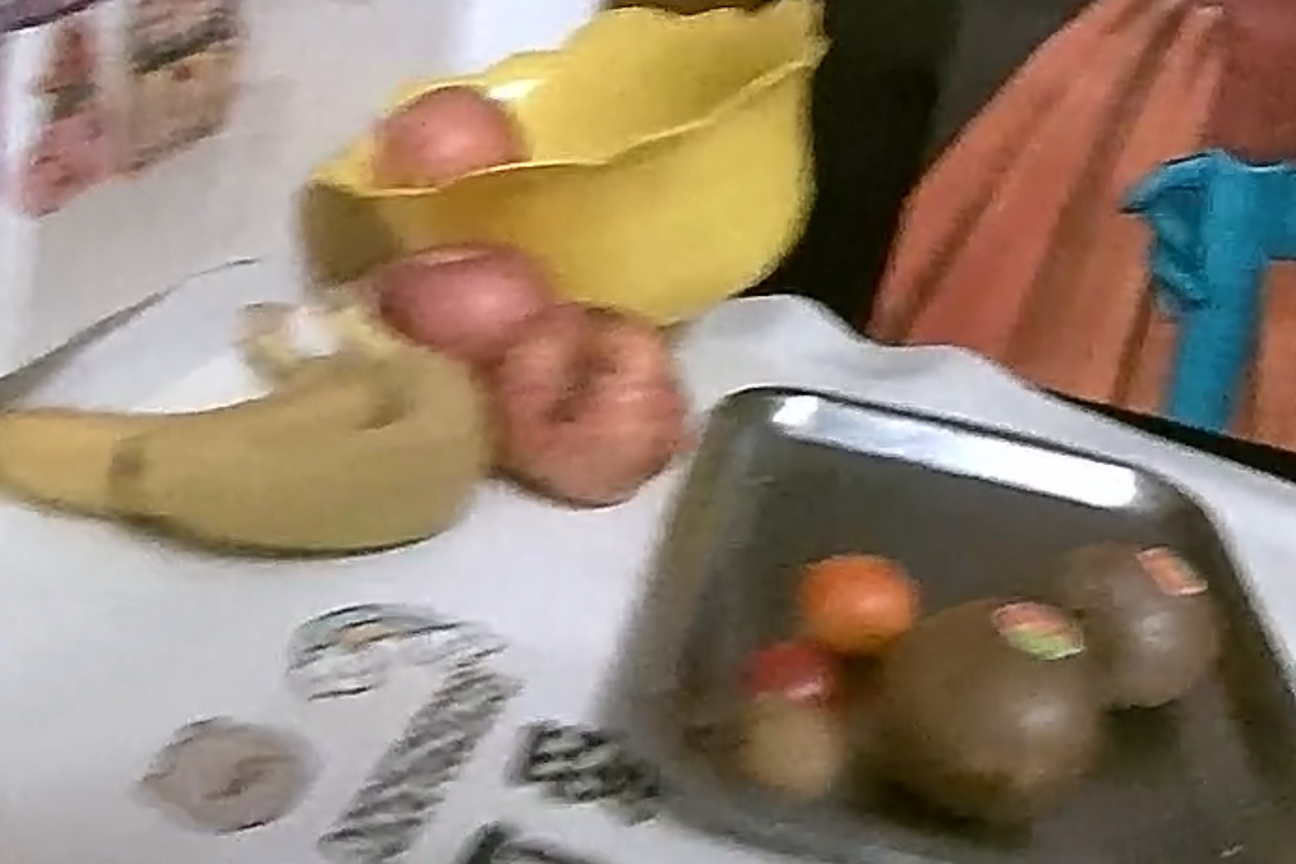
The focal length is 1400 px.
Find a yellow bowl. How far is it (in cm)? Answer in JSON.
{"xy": [666, 178], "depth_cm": 48.8}
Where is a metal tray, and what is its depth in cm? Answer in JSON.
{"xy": [1208, 804], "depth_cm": 35.6}
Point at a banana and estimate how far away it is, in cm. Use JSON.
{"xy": [364, 448], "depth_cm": 38.0}
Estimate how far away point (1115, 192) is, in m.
0.912
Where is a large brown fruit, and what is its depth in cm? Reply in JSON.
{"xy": [989, 694], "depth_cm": 31.4}
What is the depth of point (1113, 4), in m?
0.851
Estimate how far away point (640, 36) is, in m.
0.624
